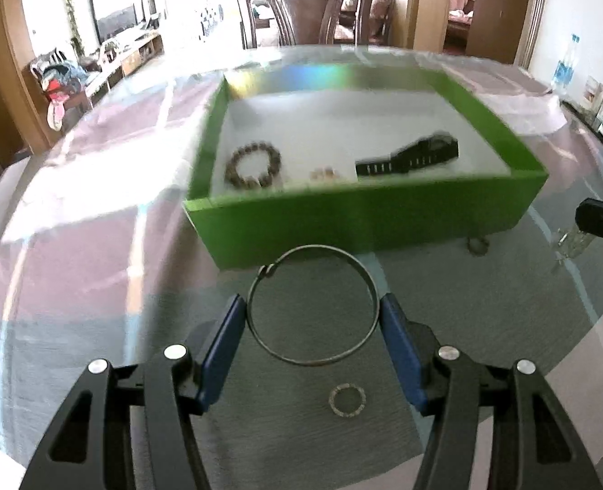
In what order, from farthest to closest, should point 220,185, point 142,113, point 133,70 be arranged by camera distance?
point 133,70, point 142,113, point 220,185

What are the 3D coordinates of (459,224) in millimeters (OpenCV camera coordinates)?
(124, -15, 194)

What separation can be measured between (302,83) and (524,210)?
0.269 metres

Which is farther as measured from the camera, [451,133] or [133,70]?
[133,70]

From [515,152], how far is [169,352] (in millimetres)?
293

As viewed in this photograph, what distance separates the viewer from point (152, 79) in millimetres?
482

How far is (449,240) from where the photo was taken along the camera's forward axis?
0.692 ft

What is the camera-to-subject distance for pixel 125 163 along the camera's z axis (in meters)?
0.297

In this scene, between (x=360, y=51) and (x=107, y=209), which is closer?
(x=107, y=209)

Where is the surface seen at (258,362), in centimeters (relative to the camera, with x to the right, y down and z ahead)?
(-2.7, 7.4, 16.5)

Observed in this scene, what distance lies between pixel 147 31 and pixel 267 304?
518.0cm

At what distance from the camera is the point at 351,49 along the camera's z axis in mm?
514

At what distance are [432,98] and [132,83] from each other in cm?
63.9

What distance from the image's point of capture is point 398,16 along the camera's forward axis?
1602mm

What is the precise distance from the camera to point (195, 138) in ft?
0.979

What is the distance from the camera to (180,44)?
334.7 cm

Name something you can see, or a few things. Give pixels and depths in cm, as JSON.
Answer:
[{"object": "green box", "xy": [366, 216], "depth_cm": 17.1}, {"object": "counter", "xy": [84, 257], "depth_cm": 21.5}]

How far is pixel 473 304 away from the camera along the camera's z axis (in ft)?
0.588
